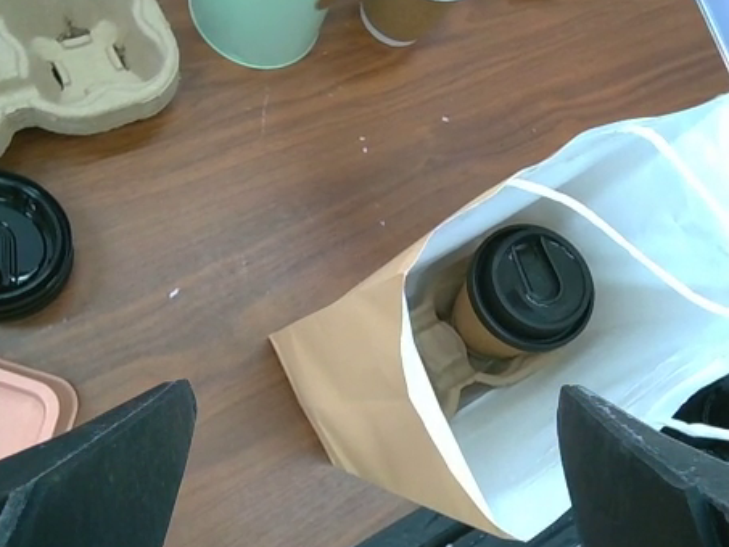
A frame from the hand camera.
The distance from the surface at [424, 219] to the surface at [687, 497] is 0.46m.
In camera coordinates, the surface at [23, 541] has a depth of 0.08m.
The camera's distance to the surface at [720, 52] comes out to 0.69m.
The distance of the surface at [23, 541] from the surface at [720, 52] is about 0.81m.
